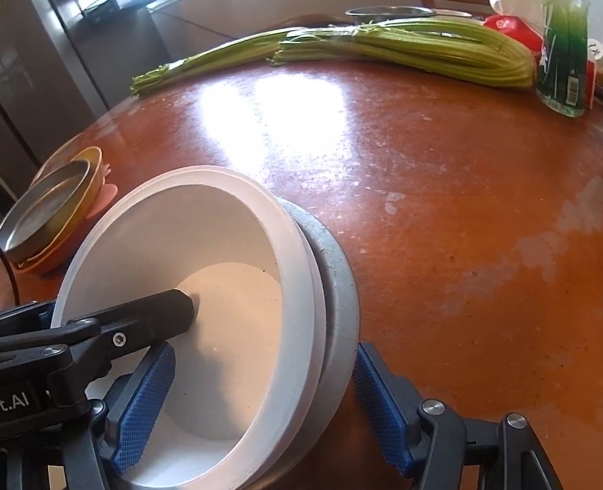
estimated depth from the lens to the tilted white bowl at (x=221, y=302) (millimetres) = 120
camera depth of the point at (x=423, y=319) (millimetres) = 133
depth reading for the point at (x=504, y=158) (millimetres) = 196
